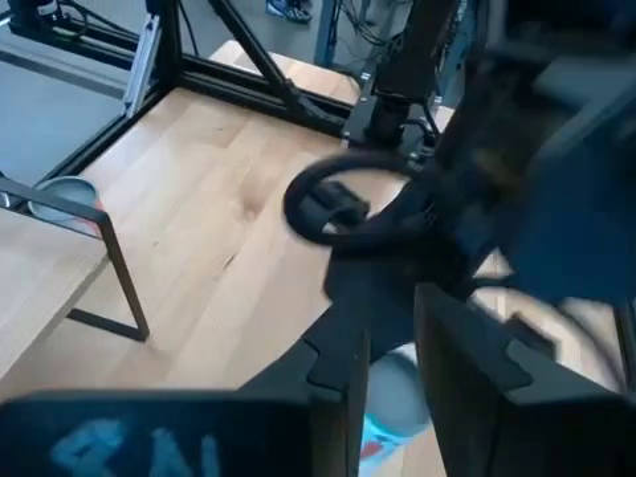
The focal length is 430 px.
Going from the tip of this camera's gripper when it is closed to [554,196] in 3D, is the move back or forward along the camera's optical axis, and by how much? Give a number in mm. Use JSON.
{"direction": "forward", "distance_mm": 20}

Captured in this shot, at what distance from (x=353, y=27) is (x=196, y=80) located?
1892 millimetres

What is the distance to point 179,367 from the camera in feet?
1.390

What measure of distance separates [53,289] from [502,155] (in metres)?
0.294

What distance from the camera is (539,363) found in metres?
0.065

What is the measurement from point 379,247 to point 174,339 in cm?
31.1

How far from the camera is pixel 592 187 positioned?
0.413ft

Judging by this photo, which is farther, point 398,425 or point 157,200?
point 157,200

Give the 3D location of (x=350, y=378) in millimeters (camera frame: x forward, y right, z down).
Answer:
(62, 5, 20)

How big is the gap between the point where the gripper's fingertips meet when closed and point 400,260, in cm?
9.2

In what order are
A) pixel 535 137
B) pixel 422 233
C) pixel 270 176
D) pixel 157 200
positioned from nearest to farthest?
pixel 535 137
pixel 422 233
pixel 157 200
pixel 270 176

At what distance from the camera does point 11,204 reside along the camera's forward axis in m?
0.337

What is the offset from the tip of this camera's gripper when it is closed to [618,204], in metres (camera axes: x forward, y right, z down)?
(0.019, 0.076, -0.029)

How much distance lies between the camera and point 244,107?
0.707 meters

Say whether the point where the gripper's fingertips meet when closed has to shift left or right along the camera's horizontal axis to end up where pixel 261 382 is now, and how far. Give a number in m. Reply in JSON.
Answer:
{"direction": "left", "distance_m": 0.026}

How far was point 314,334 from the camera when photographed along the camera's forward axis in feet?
0.254

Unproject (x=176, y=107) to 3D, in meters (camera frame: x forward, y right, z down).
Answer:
(0.683, -0.219, -0.204)

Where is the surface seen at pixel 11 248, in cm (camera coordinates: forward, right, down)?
(31.4, -21.5, 0.7)

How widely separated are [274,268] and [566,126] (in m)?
0.412

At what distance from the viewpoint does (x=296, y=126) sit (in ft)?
2.281

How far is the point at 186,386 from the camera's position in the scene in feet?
1.352

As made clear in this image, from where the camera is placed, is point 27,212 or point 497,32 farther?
point 27,212

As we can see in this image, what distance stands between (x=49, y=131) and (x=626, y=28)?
77.92 inches

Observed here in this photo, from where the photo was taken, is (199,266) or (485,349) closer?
(485,349)

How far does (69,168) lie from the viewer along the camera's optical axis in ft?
1.854

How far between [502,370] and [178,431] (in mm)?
49

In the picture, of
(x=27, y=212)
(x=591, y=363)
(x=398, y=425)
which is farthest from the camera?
(x=591, y=363)
